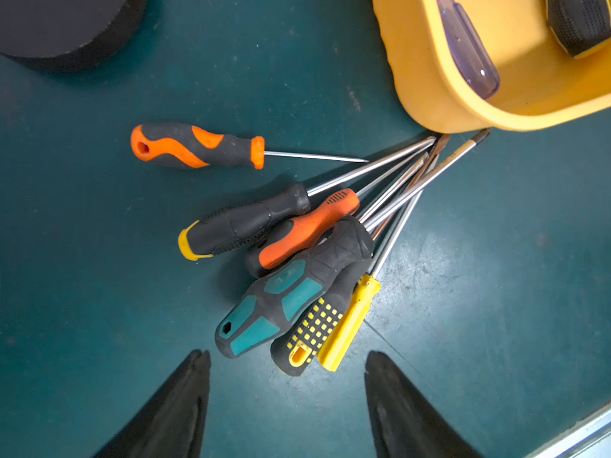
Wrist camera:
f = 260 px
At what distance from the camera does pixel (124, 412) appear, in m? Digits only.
0.181

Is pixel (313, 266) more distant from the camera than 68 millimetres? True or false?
True

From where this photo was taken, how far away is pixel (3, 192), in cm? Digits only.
15.6

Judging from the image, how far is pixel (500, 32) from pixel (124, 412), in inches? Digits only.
14.6

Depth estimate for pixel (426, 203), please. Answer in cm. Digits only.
19.4

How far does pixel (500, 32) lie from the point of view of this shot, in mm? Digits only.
187

